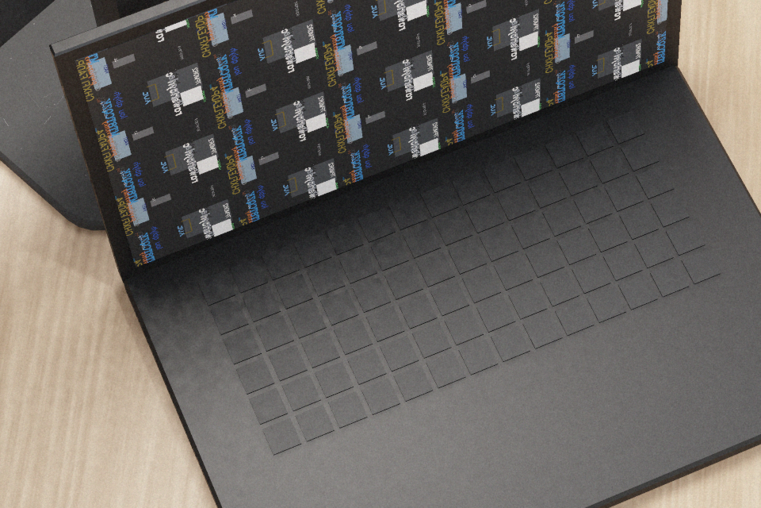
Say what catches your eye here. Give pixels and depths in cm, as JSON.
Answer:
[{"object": "laptop", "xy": [426, 246], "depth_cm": 133.2}]

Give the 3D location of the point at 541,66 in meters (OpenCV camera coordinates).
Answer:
(0.088, -0.103, 1.326)

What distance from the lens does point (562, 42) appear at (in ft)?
4.317

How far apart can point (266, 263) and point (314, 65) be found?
13.7cm

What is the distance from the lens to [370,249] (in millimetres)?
1333

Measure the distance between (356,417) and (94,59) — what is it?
25.0cm

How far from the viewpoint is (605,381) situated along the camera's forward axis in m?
1.295

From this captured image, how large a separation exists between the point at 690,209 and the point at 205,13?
1.041 ft

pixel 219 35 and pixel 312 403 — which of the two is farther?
pixel 312 403

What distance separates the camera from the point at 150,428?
1.303m

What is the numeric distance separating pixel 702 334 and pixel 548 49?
17.5 cm

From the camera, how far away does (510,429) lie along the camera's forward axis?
128.4 cm

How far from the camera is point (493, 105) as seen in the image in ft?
4.389

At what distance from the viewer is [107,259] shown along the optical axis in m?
1.348

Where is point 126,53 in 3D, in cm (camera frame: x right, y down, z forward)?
(-12.3, -9.7, 117.4)

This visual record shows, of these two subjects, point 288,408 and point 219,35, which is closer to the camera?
point 219,35

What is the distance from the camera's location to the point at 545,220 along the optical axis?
4.391 ft
